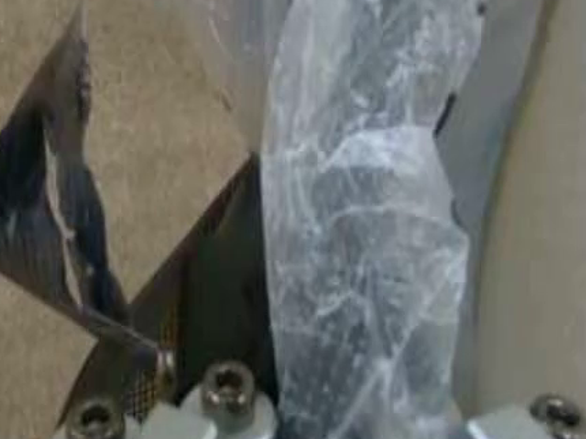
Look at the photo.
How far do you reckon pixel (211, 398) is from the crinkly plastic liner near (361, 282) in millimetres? 26
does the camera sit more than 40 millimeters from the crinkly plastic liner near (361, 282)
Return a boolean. True
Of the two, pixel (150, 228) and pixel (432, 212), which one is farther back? pixel (150, 228)
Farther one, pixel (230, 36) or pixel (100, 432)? pixel (230, 36)
